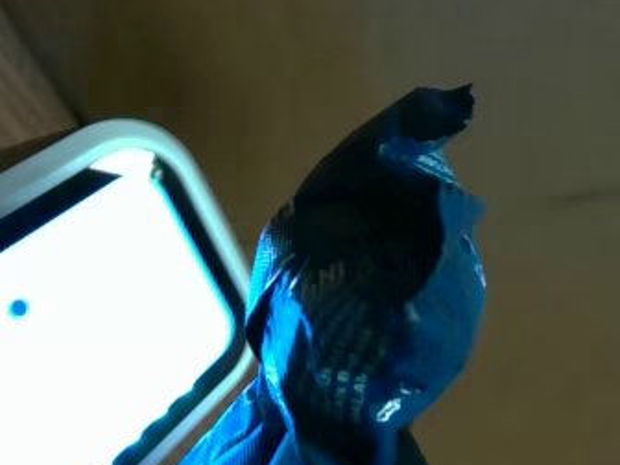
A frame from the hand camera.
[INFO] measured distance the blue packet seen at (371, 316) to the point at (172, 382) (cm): 11.0
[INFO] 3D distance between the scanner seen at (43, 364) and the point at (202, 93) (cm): 11.7
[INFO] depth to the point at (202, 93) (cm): 22.4
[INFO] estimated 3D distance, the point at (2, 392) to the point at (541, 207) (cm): 17.0
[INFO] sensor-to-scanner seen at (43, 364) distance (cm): 14.4
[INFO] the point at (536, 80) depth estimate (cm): 17.8
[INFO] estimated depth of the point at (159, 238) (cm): 16.0
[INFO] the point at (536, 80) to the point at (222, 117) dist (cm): 11.3
